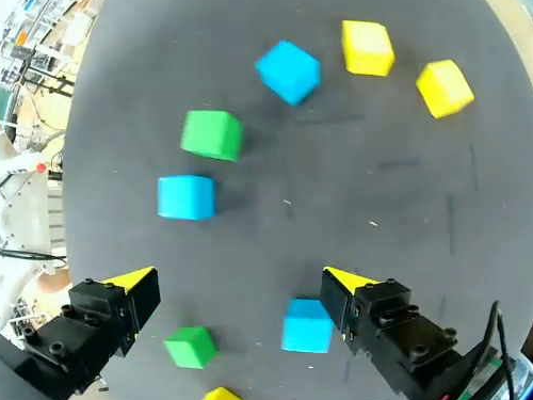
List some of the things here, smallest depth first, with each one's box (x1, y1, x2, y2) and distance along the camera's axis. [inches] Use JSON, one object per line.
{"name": "yellow cube", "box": [342, 20, 394, 76], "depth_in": 4.5}
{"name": "blue cube", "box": [281, 299, 333, 353], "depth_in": 4.8}
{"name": "blue cube", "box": [255, 41, 321, 106], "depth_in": 5.2}
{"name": "green cube", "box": [180, 111, 243, 161], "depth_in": 5.7}
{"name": "blue cube", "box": [158, 175, 215, 221], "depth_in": 5.8}
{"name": "green cube", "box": [164, 326, 217, 369], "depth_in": 5.9}

